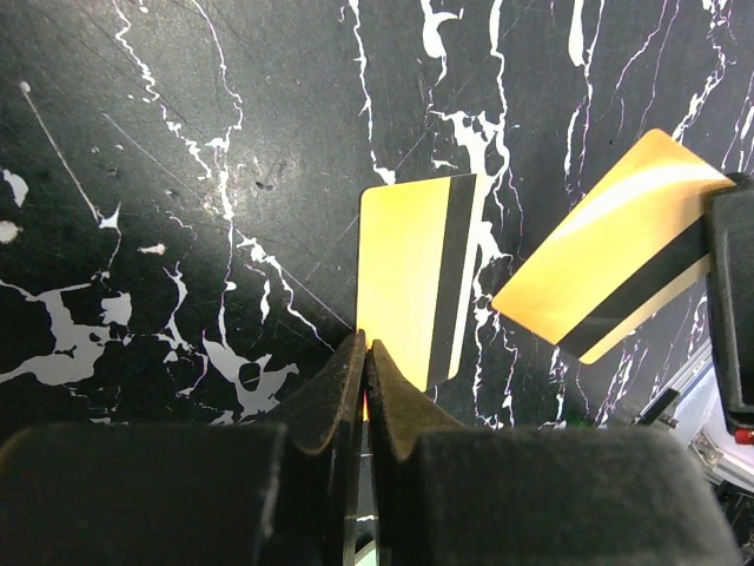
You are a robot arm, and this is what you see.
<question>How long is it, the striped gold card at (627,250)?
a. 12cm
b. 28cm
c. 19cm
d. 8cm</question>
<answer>d</answer>
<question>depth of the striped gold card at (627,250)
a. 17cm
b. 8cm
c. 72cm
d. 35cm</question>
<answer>a</answer>
